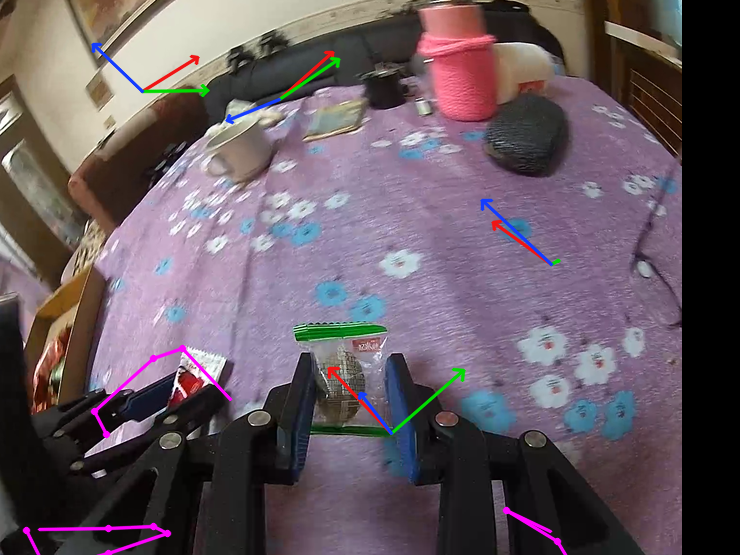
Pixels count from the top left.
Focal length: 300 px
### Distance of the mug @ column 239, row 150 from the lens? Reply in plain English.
In this image, the depth of the mug @ column 239, row 150 is roughly 32.8 centimetres.

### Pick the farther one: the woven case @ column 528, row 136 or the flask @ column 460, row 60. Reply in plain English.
Of the woven case @ column 528, row 136 and the flask @ column 460, row 60, the one with the larger depth is the flask.

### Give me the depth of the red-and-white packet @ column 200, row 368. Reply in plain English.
Measured from the camera, the red-and-white packet @ column 200, row 368 is 18.0 centimetres away.

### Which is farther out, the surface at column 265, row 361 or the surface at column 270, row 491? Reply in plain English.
Of the surface at column 265, row 361 and the surface at column 270, row 491, the camera is farther from the surface at column 265, row 361.

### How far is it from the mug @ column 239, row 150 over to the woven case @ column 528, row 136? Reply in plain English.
The 3D distance between the mug @ column 239, row 150 and the woven case @ column 528, row 136 comes to 31.5 centimetres.

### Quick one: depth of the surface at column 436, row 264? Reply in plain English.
The surface at column 436, row 264 is at a depth of 18.5 centimetres.

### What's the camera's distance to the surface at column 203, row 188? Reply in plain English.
Along the camera's viewing axis, the surface at column 203, row 188 is 40.6 centimetres out.

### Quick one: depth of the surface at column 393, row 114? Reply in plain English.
The estimated depth of the surface at column 393, row 114 from the camera is 36.1 centimetres.

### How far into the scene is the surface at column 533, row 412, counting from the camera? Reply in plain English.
The surface at column 533, row 412 has a depth from the camera of 11.2 centimetres.

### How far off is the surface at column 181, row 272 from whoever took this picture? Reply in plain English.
The surface at column 181, row 272 is at a depth of 27.6 centimetres.

